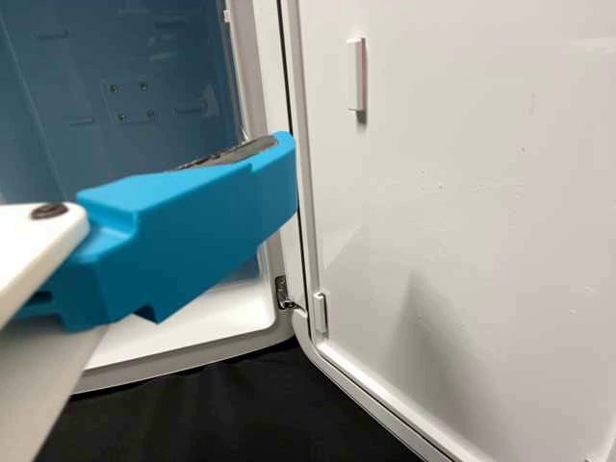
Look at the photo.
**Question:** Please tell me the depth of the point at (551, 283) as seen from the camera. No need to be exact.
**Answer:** 17 centimeters

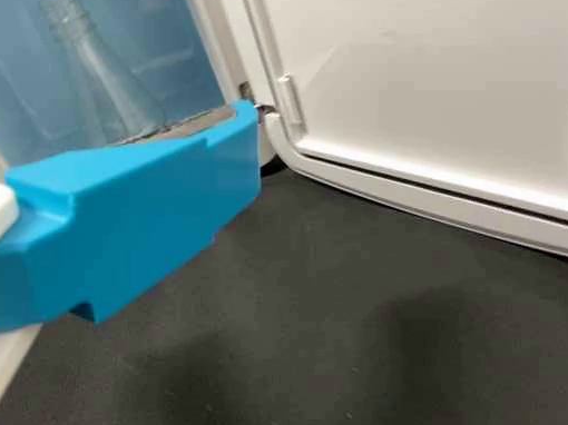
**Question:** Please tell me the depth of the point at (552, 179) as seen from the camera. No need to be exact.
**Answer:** 23 centimeters

